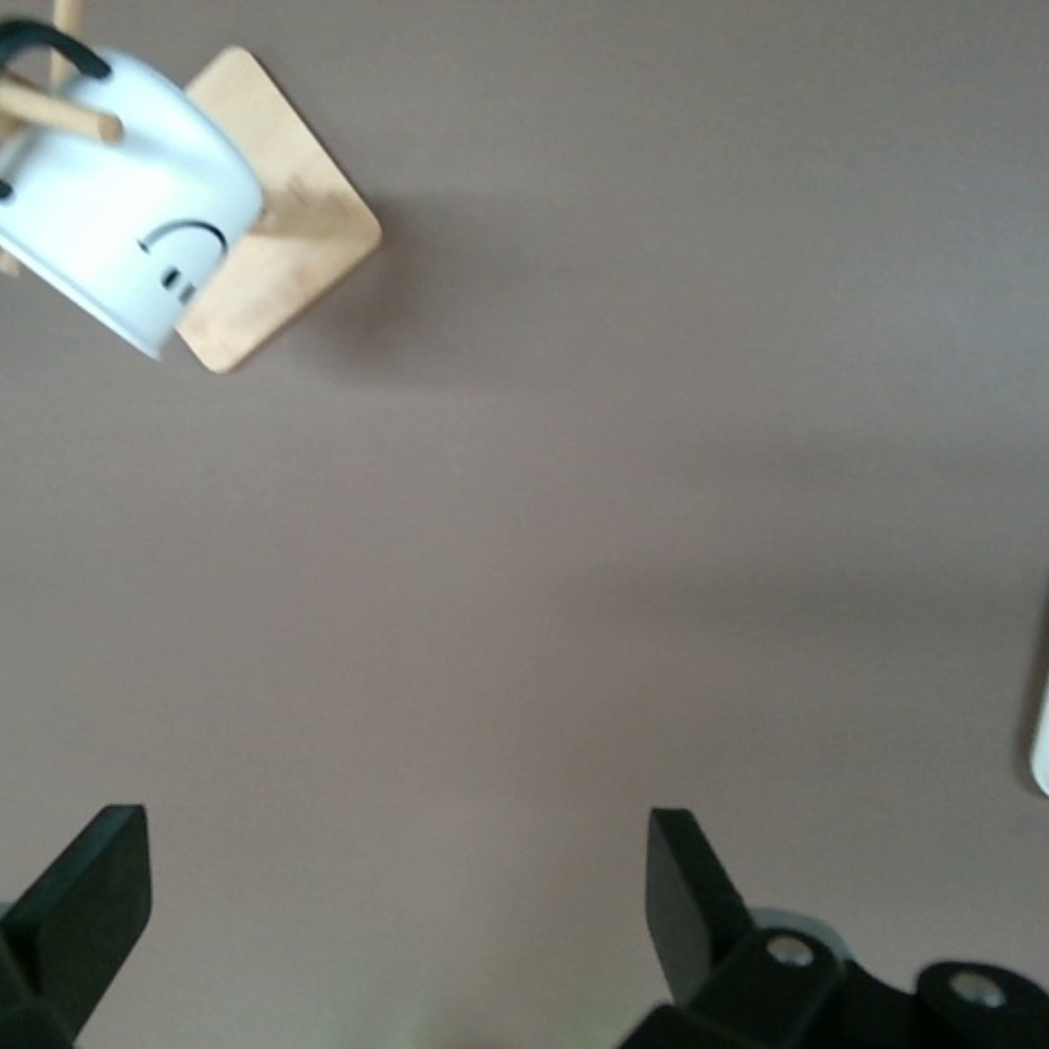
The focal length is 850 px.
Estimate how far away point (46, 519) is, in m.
0.66
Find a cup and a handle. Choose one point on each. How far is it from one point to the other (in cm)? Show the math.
Cup: at (127, 224), depth ≈ 31.2 cm
Handle: at (5, 38), depth ≈ 27.9 cm
Offset in the image plane ≈ 5.7 cm
Depth offset = 31.2 - 27.9 = 3.3 cm
Straight-line distance = √(offset in the image plane² + depth offset²) = √(5.7² + 3.3²) = 6.6 cm
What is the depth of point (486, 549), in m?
0.62
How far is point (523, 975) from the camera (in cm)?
68.4
